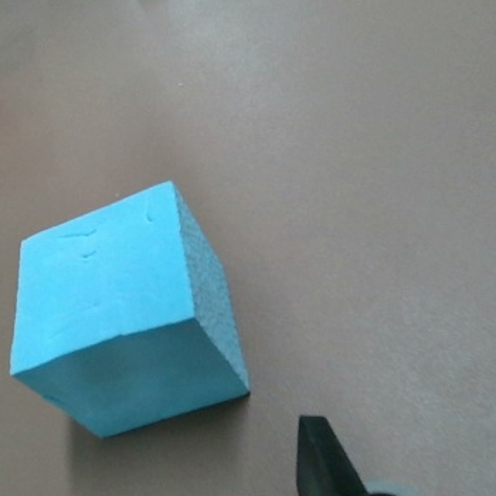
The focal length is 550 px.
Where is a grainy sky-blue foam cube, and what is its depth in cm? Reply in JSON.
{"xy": [125, 332], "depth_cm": 16.5}
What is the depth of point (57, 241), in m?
0.20
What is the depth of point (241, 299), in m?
0.23
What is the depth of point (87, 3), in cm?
46.2
